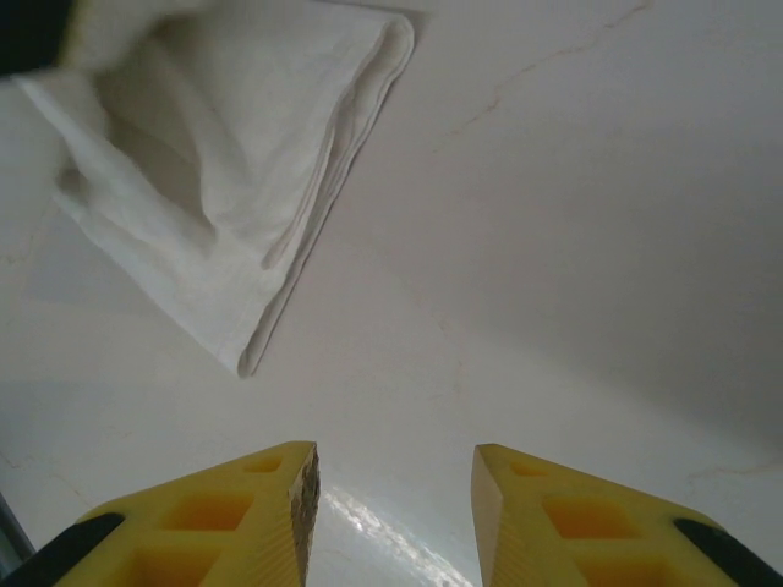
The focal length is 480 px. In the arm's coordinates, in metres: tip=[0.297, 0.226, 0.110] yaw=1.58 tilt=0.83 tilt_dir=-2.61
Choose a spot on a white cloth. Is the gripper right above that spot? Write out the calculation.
White cloth: at (213, 147)
Going straight down, the gripper lands at: (519, 436)
Gap right in the image ≈ -0.178 m
Gap up in the image ≈ 0.165 m
Image right, in the arm's axes = (cos(yaw), sin(yaw)) = (cos(1.58), sin(1.58)) = (-0.009, 1.000)
Image up, in the arm's axes = (-sin(yaw), cos(yaw)) = (-1.000, -0.009)
Move = gap right × image right + gap up × image up = -0.178 × (-0.009, 1.000) + 0.165 × (-1.000, -0.009) = (-0.163, -0.179) m
New position = tip + move = (0.297, 0.226) + (-0.163, -0.179) = (0.134, 0.047) m
Distance to move = √((-0.163)² + (-0.179)²) = 0.242 m
Lined up (within 0.02 m)? 0.242 ≥ 0.02, so no
